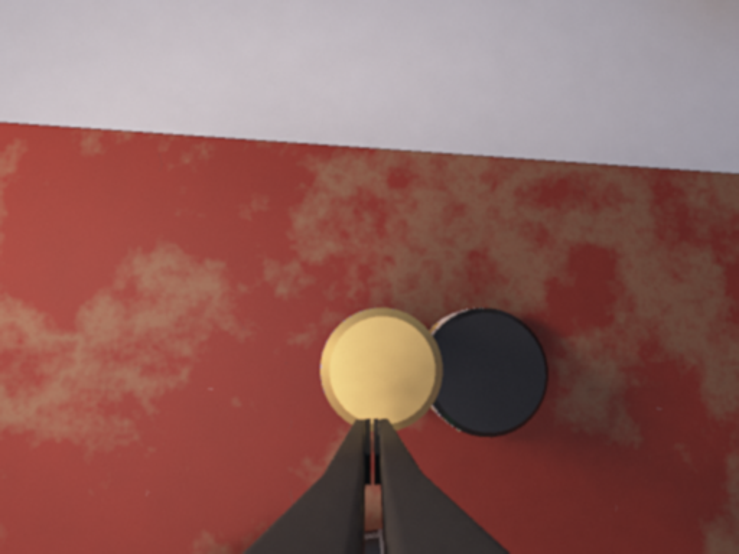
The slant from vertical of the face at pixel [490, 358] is 90°.
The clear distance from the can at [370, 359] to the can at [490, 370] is 0.009 m.
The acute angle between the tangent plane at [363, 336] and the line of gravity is 90°.
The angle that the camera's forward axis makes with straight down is 9°.
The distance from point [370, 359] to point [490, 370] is 0.130 m.
